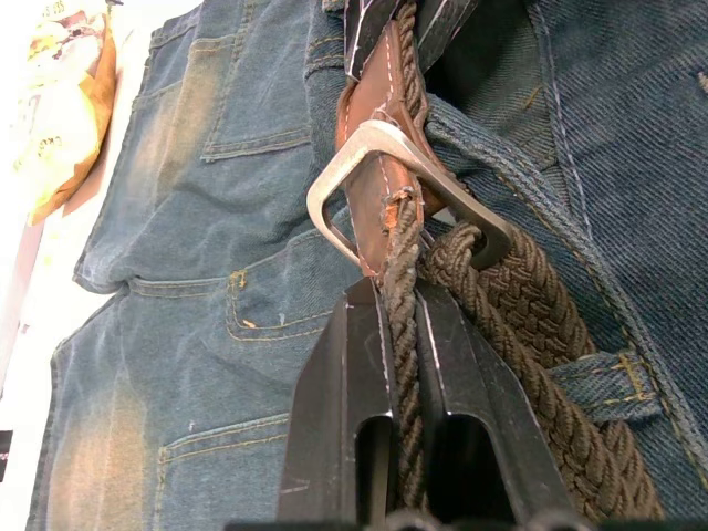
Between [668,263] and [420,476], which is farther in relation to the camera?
[668,263]

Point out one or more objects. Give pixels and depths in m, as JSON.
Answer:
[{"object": "buckle", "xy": [352, 166], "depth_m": 0.106}, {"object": "thick braided length", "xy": [531, 321], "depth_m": 0.088}, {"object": "belt", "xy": [408, 249], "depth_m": 0.082}]

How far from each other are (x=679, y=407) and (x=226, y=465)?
17.6cm

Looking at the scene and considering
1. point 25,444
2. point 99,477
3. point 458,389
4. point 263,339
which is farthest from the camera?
point 25,444

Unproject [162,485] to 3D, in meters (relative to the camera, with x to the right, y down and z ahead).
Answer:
(-0.100, 0.116, 0.224)

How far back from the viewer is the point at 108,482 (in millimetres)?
264

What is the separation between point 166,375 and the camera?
247 mm

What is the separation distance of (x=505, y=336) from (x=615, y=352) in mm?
26

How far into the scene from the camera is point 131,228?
0.341m

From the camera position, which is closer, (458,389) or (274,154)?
(458,389)

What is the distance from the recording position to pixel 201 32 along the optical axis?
13.39 inches

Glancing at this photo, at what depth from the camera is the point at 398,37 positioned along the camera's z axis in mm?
110

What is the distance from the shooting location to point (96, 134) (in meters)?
0.453

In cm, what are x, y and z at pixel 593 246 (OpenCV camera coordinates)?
(5.6, -0.4, 10.0)

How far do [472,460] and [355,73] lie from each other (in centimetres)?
10.4

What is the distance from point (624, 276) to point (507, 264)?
0.100ft

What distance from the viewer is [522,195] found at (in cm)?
10.2

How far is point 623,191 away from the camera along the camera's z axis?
10.4 cm
